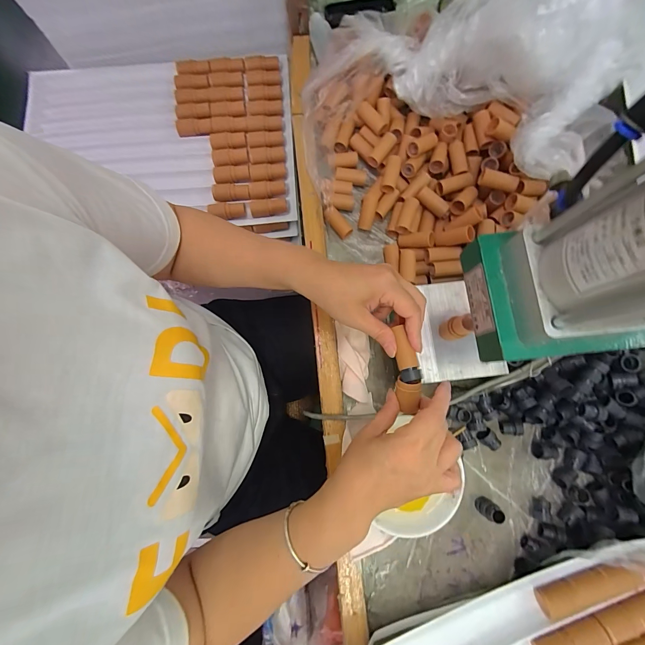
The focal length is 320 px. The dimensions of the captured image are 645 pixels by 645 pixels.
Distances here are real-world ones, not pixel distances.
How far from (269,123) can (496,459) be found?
0.60 meters

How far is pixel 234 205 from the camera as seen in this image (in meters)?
0.51

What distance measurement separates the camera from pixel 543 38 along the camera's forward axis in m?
0.35

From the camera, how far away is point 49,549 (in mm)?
166

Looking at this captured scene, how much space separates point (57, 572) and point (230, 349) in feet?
0.87

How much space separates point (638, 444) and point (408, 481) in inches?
12.83

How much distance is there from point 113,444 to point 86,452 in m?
0.02

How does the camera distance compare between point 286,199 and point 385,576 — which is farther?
point 286,199

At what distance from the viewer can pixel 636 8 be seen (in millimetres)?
335

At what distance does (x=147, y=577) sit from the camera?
0.21m

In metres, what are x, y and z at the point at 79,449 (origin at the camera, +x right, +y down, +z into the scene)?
(-0.143, 0.075, 0.189)

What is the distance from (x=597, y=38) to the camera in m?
0.35

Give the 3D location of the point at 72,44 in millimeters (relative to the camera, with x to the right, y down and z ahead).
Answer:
(-427, -473, 550)

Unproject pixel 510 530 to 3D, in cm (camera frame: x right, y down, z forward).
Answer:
(23.4, 25.9, 40.2)

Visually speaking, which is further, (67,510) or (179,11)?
(179,11)

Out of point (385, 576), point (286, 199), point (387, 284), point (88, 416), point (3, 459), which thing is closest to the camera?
point (3, 459)

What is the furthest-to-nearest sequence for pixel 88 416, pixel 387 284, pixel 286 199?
pixel 286 199 > pixel 387 284 > pixel 88 416

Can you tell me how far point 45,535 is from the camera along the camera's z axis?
0.547 feet

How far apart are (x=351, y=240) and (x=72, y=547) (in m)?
0.42

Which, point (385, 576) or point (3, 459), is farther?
point (385, 576)

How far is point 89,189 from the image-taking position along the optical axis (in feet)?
0.88

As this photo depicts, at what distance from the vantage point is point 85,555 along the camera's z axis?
0.587ft

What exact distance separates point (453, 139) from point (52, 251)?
495 millimetres
